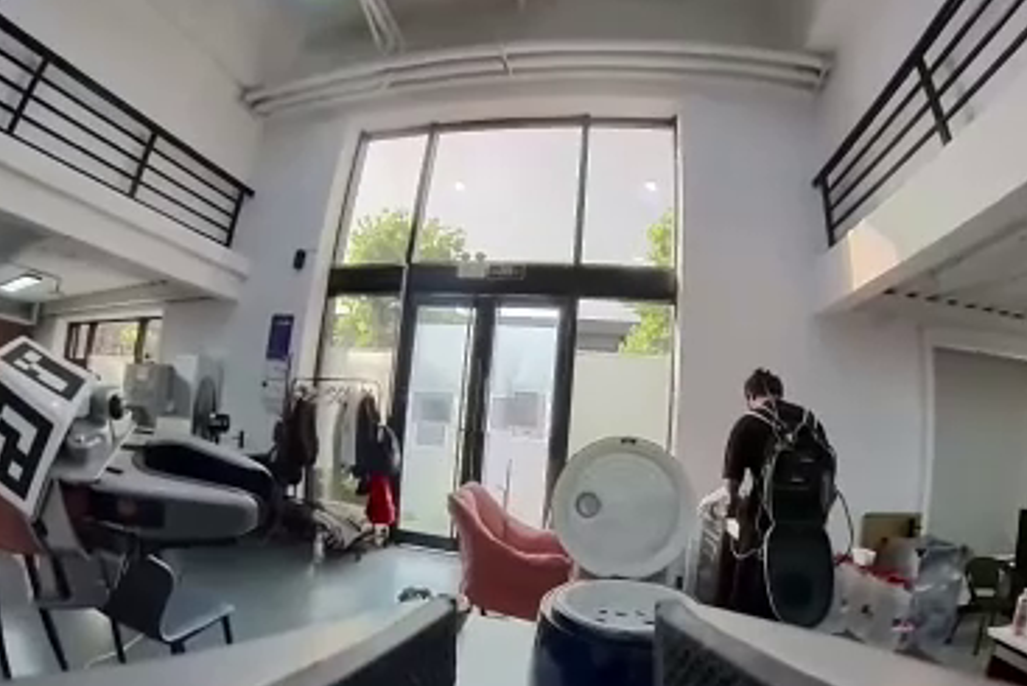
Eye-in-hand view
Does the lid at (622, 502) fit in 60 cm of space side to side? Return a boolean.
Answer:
true
